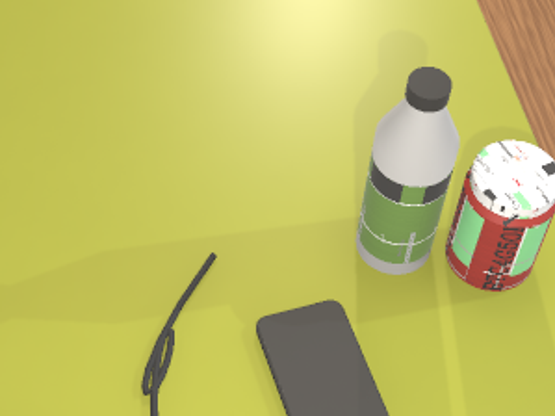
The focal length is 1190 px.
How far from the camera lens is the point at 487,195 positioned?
2.779ft

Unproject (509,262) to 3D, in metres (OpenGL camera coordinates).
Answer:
(0.173, -0.041, -0.890)

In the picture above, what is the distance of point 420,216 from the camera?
0.873 metres

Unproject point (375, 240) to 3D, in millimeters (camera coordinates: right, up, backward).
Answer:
(75, -25, -908)

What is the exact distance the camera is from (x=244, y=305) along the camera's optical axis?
908 millimetres

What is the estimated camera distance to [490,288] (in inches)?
36.15

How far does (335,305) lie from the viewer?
0.903 metres

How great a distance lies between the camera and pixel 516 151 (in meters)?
0.871

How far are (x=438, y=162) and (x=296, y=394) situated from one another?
0.640ft

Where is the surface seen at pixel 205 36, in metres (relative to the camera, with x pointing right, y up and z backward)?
(-0.066, 0.156, -1.078)

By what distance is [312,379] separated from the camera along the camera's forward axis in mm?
863

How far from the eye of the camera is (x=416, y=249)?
0.910m

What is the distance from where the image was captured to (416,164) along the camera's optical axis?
0.826 metres
